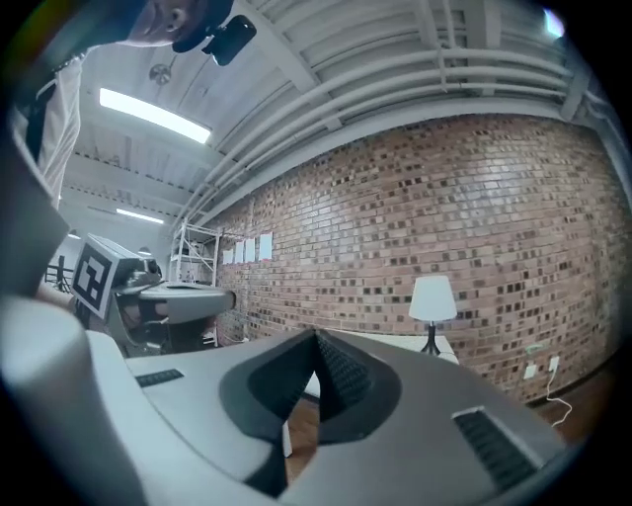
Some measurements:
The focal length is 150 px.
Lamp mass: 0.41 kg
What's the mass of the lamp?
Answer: The lamp's mass is 0.41 kg.
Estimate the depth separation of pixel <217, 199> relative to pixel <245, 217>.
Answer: Roughly 0.69 m
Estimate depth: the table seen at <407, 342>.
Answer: Roughly 0.67 m
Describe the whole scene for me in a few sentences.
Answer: A fisheye view of an indoor space with a brick wall on the right and a white ceiling with exposed pipes and strip lights. The gripper's grey body fills the bottom of the frame, with a white-shaded lamp on a light surface just beyond it. On the left there's a person partly in view at the top, a black-and-white square marker, a white rack and a desk area.
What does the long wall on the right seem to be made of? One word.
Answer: Brick
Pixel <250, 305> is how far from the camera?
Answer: Roughly 1.53 m
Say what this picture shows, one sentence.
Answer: A wide fisheye view from a gripper in a brick-walled room, with a table lamp ahead and a person leaning in at the top left.
